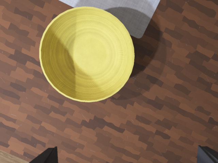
<question>From this vantage point, how far off is the bowl near (86, 54) (centimeters)? Roughly is fine.</question>
<answer>Around 39 centimetres.</answer>
<question>How far into the scene is pixel (118, 6), counting from the camera (centimeters)? Roughly is fine.</question>
<answer>Around 37 centimetres.</answer>
<question>How far away does pixel (2, 138) sit from the point where this was shot (centimeters)? Roughly is fine.</question>
<answer>Around 44 centimetres.</answer>
<question>What distance separates pixel (8, 3) from the camera (centimeters)? Roughly is fine.</question>
<answer>Around 37 centimetres.</answer>
